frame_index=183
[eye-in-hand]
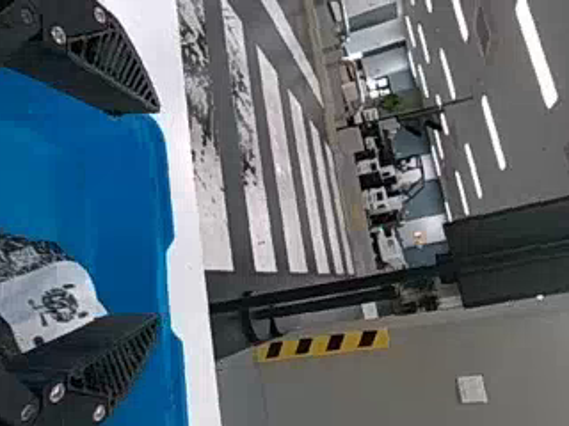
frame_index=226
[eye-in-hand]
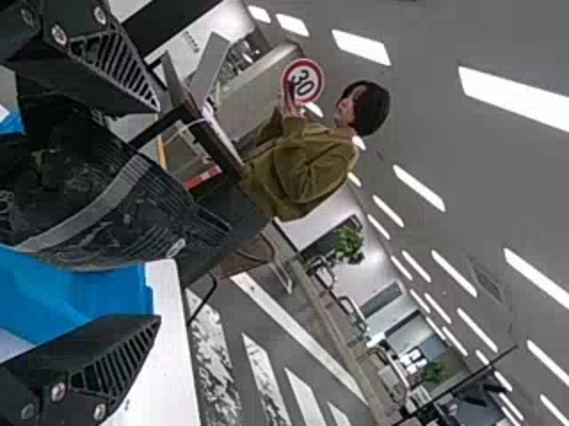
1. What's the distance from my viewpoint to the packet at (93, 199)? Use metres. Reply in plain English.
Along the camera's viewing axis, the packet at (93, 199) is 0.17 metres out.
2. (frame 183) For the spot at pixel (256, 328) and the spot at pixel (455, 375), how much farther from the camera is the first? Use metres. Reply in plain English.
From the viewpoint, the spot at pixel (256, 328) is farther than the spot at pixel (455, 375) by approximately 0.41 metres.
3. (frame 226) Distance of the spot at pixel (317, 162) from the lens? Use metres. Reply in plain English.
The distance between the lens and the spot at pixel (317, 162) is 1.64 metres.
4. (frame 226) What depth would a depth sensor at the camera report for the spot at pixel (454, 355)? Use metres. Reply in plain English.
In camera coordinates, the spot at pixel (454, 355) has a depth of 8.02 metres.
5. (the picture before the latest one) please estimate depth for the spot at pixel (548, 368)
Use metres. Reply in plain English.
The image puts the spot at pixel (548, 368) at a depth of 1.85 metres.
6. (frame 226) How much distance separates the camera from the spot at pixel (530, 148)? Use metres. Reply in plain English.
The distance from the camera to the spot at pixel (530, 148) comes out to 3.03 metres.
